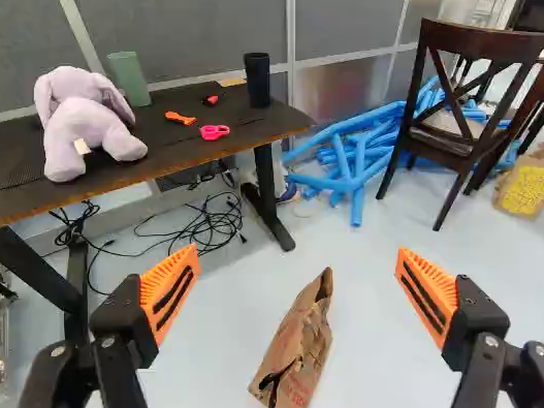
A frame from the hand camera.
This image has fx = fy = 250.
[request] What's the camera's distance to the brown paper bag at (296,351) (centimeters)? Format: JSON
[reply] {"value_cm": 60.4}
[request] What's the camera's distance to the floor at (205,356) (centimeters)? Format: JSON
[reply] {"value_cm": 90.5}
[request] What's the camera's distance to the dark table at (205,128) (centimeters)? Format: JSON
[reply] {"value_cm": 75.8}
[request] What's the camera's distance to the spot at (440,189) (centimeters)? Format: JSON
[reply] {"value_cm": 146.8}
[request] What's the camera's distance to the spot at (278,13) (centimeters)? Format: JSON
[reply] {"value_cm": 109.4}
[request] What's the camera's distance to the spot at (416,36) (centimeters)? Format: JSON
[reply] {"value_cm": 155.9}
